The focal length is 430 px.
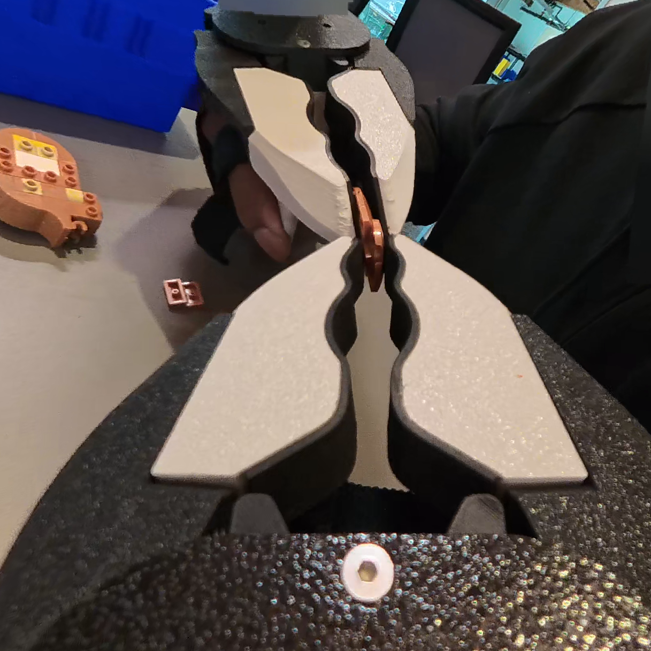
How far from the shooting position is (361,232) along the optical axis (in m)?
0.139

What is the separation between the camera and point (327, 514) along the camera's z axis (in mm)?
179

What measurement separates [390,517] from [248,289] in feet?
0.468

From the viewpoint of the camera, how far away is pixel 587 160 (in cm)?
27.4

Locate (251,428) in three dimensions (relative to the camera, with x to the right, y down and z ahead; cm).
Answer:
(-1.1, 1.6, 7.3)

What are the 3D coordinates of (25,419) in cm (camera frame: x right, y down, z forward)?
(-9.6, 2.9, 15.9)

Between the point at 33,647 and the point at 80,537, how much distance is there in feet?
0.043

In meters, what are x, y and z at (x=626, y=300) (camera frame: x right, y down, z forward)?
(0.179, -0.015, 0.234)

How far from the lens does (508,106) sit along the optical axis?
340 millimetres

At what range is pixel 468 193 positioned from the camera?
368 mm

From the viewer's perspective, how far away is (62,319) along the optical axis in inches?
7.46

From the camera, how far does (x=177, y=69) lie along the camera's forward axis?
0.940ft

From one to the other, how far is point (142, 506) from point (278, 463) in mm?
19

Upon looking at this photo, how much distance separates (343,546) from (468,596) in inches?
0.59

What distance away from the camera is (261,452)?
70mm

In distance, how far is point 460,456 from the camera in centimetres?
6.6
